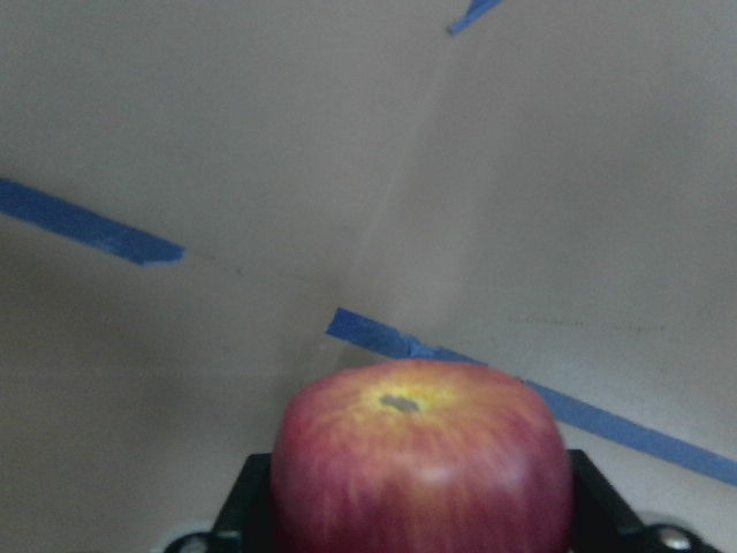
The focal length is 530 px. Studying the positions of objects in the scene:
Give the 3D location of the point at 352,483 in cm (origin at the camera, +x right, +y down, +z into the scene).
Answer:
(-0.5, 5.3, 13.8)

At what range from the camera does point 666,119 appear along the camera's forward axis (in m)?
0.188

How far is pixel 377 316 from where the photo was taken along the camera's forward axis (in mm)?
179

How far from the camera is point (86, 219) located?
0.158 m

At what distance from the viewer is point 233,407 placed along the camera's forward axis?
0.174 m

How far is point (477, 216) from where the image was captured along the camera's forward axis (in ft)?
0.591

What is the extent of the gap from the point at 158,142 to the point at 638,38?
0.161m

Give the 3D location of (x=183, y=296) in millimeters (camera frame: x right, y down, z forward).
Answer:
(-58, 6, 166)

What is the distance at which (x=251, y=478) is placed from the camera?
0.134 metres

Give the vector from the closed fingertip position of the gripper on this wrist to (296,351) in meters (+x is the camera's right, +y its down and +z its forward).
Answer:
(-0.037, -0.033, 0.015)

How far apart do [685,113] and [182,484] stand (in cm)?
21.5

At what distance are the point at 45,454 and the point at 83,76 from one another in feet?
0.377

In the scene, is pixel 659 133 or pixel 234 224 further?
pixel 659 133

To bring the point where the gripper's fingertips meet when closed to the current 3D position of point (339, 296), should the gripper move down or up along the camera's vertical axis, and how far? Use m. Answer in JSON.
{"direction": "up", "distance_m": 0.052}

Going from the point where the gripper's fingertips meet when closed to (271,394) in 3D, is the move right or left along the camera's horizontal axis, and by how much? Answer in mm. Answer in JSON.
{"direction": "left", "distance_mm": 46}

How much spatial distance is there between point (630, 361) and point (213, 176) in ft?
0.531

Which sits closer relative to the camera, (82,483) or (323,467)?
(323,467)

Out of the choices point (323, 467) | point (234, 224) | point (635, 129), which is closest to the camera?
point (323, 467)

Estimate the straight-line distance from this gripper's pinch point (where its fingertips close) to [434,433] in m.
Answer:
0.019

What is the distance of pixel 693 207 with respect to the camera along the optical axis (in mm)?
195

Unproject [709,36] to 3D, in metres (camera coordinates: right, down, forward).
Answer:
(0.119, -0.085, 0.186)

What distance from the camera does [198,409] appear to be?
172mm

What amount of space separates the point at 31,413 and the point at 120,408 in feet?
0.084

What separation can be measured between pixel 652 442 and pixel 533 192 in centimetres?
11.0

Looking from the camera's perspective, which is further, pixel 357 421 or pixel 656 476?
pixel 656 476

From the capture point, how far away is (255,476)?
135 mm

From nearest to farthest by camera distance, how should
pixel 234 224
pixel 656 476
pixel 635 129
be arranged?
pixel 234 224
pixel 635 129
pixel 656 476
